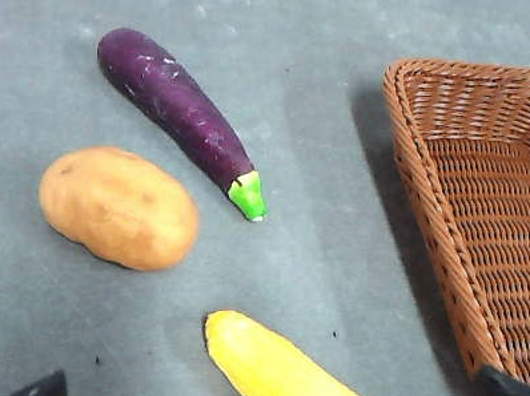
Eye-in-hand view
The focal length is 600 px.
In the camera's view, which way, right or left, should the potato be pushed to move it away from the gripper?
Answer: left
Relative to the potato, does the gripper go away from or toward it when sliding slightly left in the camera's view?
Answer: toward
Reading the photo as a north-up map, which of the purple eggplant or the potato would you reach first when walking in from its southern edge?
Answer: the potato
